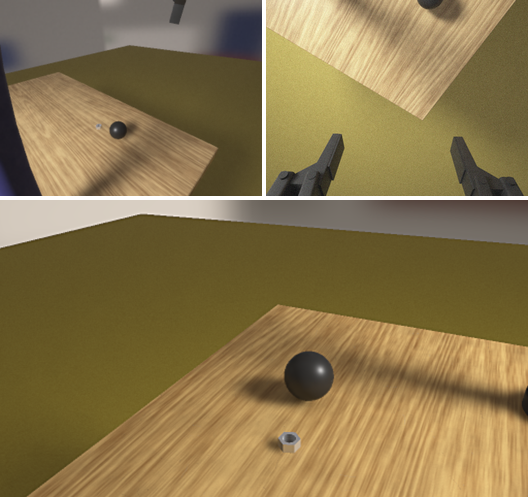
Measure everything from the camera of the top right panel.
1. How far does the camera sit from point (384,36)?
Approx. 1.4 feet
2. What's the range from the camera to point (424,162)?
Approx. 5.0 feet
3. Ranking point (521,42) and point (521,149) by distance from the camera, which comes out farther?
Point (521,149)
